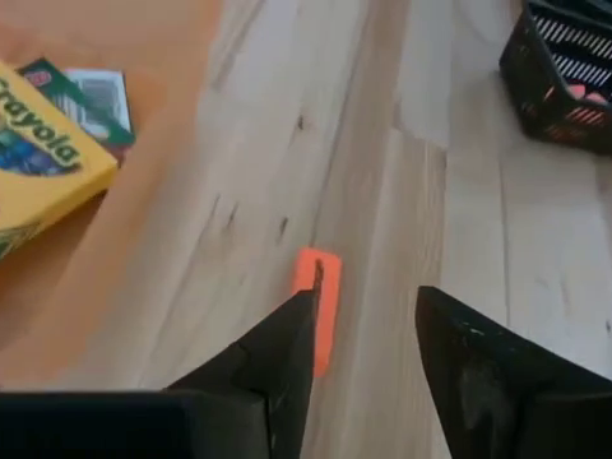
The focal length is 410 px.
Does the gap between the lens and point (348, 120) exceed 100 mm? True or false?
True.
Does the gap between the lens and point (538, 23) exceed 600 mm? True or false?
False.
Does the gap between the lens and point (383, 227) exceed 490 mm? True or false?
False.
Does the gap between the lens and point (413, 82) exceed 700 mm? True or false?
False.
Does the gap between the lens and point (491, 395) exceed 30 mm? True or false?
True.
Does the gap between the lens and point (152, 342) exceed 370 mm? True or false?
False.
